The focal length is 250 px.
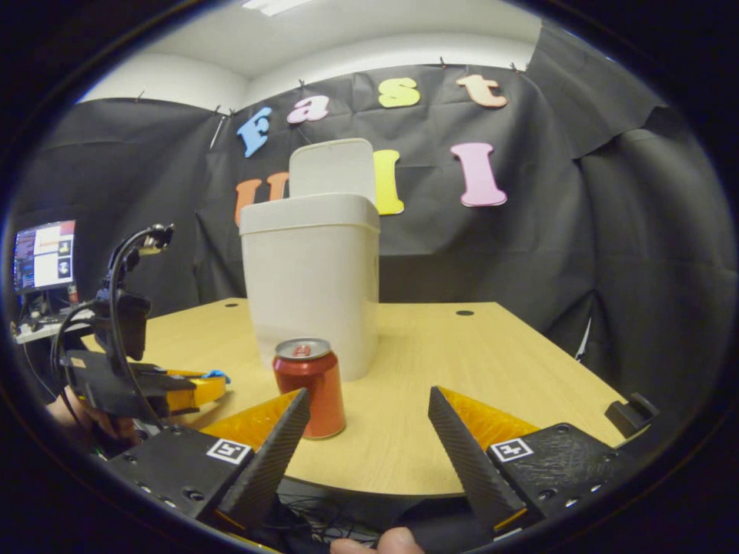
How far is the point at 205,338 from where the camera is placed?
50.6 cm

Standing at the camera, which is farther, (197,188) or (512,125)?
(197,188)

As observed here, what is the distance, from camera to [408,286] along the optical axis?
0.87m

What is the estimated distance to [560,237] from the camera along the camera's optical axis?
0.67 metres

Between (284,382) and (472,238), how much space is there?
30.56 inches

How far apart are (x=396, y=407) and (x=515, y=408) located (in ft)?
0.50

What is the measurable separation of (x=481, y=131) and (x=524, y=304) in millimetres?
770

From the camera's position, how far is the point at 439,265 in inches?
32.70

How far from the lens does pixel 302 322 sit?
1.109ft

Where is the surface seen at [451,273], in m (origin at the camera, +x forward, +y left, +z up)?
(0.824, -0.285, 0.015)

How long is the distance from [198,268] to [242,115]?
3.678ft

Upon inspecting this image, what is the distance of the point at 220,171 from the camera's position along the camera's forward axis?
1.08m

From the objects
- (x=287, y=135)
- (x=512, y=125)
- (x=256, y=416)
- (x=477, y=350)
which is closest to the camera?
(x=256, y=416)

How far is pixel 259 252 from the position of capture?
337 mm

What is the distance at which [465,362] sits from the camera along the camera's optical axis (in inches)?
14.76

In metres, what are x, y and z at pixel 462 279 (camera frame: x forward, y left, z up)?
(0.817, -0.324, -0.009)

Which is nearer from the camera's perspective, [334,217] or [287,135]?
[334,217]

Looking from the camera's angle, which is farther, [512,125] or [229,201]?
[229,201]

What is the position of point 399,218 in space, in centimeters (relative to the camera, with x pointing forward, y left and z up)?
(85.8, -10.6, 23.7)

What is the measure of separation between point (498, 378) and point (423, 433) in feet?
0.55

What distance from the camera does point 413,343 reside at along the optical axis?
493mm

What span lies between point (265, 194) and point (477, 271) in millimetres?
981

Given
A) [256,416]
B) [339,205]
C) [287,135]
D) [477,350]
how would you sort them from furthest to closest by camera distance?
[287,135] > [477,350] > [339,205] > [256,416]
